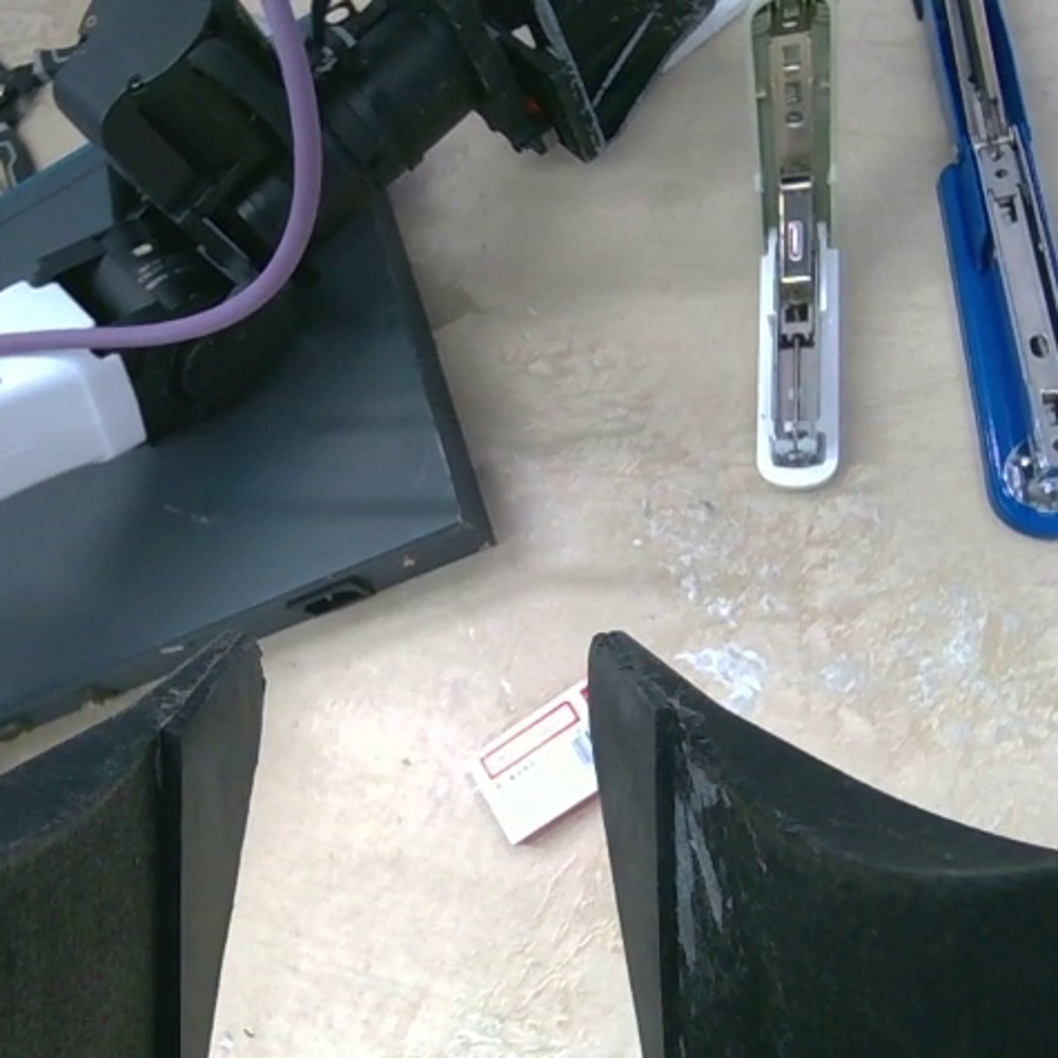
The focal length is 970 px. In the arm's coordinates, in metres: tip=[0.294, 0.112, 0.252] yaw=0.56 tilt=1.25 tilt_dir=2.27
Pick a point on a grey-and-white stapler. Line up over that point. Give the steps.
Grey-and-white stapler: at (798, 257)
Spot straight below the gripper: (685, 783)
Gap right in the image ~ 0.065 m
Gap up in the image ~ 0.185 m
Image right, in the arm's axes = (cos(yaw), sin(yaw)) = (cos(0.56), sin(0.56)) = (0.847, 0.531)
Image up, in the arm's axes = (-sin(yaw), cos(yaw)) = (-0.531, 0.847)
Move = gap right * image right + gap up * image up = 0.065 * (0.847, 0.531) + 0.185 * (-0.531, 0.847) = (-0.043, 0.191) m
Target = tip + move = (0.294, 0.112) + (-0.043, 0.191) = (0.251, 0.303) m
Length of the move = sqrt((-0.043)**2 + 0.191**2) = 0.196 m
Already lined up (within 0.02 m)? 0.196 >= 0.02, so no
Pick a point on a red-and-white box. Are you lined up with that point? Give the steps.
Red-and-white box: at (537, 762)
Spot straight below the gripper: (685, 783)
Gap right in the image ~ -0.053 m
Gap up in the image ~ 0.008 m
Image right, in the arm's axes = (cos(yaw), sin(yaw)) = (cos(0.56), sin(0.56)) = (0.847, 0.531)
Image up, in the arm's axes = (-sin(yaw), cos(yaw)) = (-0.531, 0.847)
Move = gap right * image right + gap up * image up = -0.053 * (0.847, 0.531) + 0.008 * (-0.531, 0.847) = (-0.049, -0.021) m
Target = tip + move = (0.294, 0.112) + (-0.049, -0.021) = (0.245, 0.091) m
Length of the move = sqrt((-0.049)**2 + (-0.021)**2) = 0.053 m
Lined up (within 0.02 m)? 0.053 >= 0.02, so no
